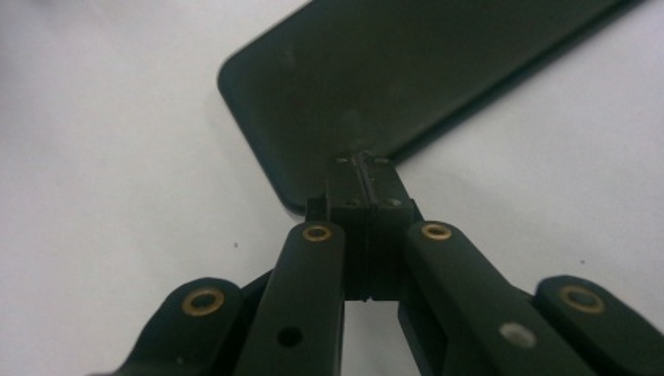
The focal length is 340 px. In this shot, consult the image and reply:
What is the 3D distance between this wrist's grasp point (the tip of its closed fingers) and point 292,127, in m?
0.04

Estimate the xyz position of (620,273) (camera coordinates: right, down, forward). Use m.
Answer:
(0.082, 0.024, 0.096)

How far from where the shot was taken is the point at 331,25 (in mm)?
130

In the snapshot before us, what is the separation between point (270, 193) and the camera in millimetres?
128

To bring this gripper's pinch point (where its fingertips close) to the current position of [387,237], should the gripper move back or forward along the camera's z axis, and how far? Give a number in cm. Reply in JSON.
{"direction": "back", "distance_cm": 3.6}

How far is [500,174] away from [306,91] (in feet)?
0.24

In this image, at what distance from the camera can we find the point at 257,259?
123mm

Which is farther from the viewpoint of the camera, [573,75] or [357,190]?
[573,75]

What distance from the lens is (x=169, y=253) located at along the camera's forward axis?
5.20 inches

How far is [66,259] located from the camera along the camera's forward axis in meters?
0.14

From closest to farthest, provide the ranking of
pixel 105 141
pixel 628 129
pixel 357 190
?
pixel 357 190 < pixel 628 129 < pixel 105 141

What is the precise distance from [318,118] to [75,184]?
0.12m

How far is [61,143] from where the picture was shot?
16.2 centimetres

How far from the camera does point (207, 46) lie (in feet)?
0.51

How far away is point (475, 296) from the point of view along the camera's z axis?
5.4 cm

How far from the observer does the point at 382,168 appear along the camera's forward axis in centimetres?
9.5

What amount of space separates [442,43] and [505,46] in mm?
20

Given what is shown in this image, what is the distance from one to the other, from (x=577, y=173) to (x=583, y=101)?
0.082 ft

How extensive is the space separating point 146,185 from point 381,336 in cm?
11.1

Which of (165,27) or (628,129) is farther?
(165,27)

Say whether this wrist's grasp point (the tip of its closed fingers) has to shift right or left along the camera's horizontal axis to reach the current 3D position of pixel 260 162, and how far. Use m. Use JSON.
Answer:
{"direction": "left", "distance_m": 0.035}

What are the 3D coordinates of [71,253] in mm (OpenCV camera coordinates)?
(-111, 28, 144)

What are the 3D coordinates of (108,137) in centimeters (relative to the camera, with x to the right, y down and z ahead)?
(-10.2, -2.3, 15.6)

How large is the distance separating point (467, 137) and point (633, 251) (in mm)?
57

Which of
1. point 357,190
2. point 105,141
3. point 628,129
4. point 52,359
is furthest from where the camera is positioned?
point 105,141

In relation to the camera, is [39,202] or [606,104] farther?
[39,202]

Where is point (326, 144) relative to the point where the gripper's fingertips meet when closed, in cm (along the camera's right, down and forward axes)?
(-1.1, -2.1, 0.4)
